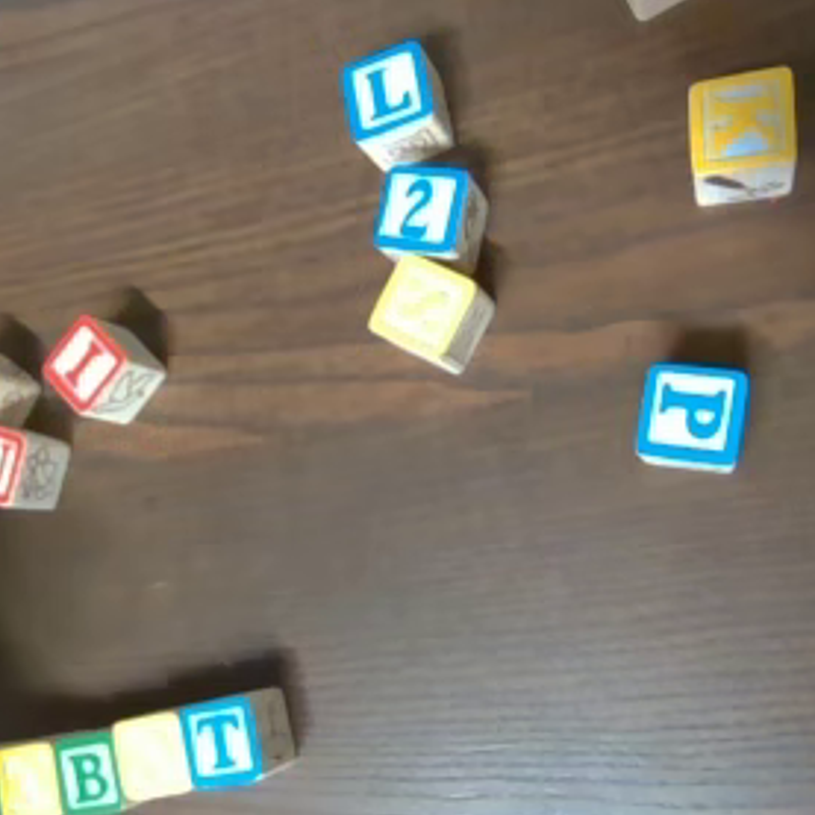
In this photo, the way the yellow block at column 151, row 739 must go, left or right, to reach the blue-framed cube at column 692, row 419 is right.
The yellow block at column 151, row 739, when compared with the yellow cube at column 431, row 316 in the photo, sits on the left.
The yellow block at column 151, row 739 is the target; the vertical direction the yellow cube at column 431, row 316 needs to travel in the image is down.
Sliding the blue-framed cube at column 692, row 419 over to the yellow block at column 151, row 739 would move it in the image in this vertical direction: down.
